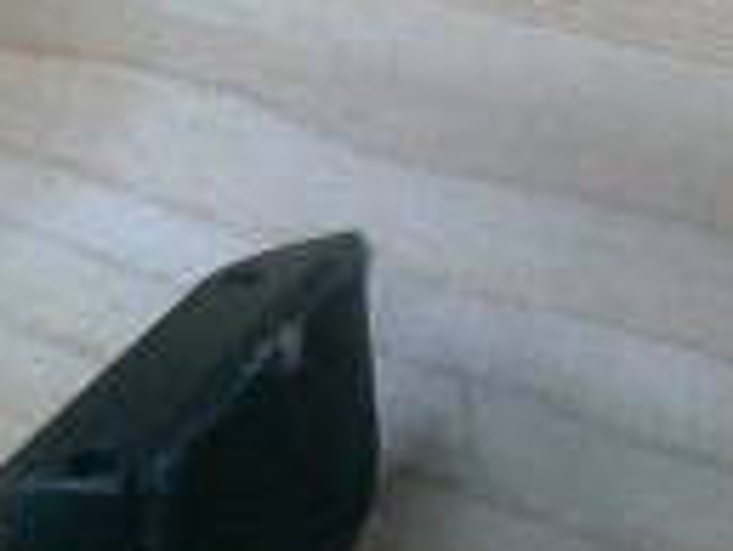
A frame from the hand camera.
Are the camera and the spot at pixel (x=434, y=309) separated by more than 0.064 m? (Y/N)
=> Y
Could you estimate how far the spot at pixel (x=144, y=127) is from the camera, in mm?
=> 130
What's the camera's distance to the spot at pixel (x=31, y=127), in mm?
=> 134
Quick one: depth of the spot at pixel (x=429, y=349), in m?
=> 0.112
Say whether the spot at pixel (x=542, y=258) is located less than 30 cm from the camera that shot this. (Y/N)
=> Y
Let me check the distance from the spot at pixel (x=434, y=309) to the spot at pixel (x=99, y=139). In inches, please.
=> 1.6
